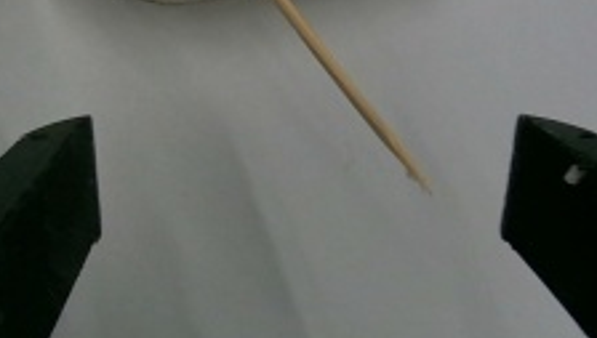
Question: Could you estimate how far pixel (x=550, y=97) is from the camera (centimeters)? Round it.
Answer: about 23cm

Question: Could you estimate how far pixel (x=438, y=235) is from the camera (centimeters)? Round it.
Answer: about 18cm

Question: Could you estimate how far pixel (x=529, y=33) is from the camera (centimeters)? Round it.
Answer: about 23cm

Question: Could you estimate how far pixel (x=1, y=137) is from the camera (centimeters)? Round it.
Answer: about 12cm

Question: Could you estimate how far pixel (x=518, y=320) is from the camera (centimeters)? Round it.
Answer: about 19cm

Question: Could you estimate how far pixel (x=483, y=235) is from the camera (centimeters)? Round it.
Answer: about 19cm

